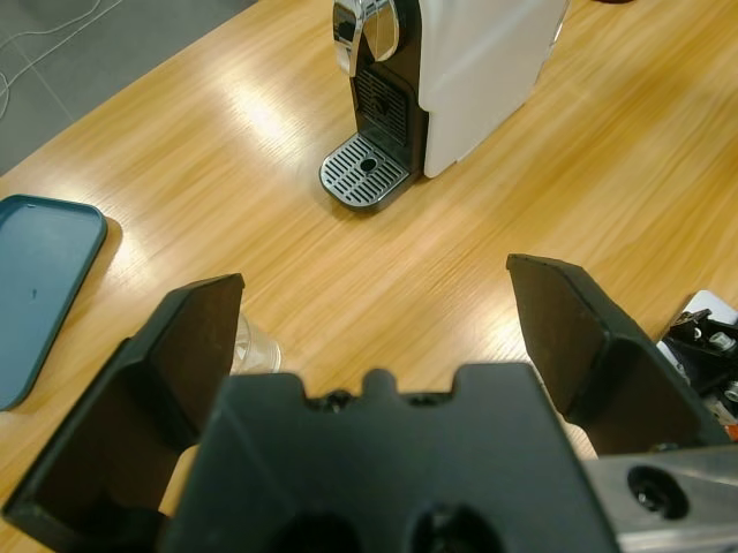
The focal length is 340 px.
Operator: Work out whether point (147, 302) or point (562, 346) is the more distant one.
Robot: point (147, 302)
Operator: What's the camera depth reading for point (699, 115), in millimeters? Roughly is fine.
Robot: 397
Operator: Judge whether point (488, 39) lies more than 600 millimetres away from the camera.
Robot: no
Operator: For this image, determine the depth of point (403, 30). Use millimeters. Roughly is fine.
Robot: 234
Operator: From the camera, how far is point (265, 17), in millimeters? Roughly is fine.
Robot: 502
Operator: Say how far point (562, 346) is from point (403, 30). Use millimeters. Roughly is fine.
Robot: 244
Operator: Camera-to-point (608, 259) range, in millimeters? Roughly is fine.
Robot: 346
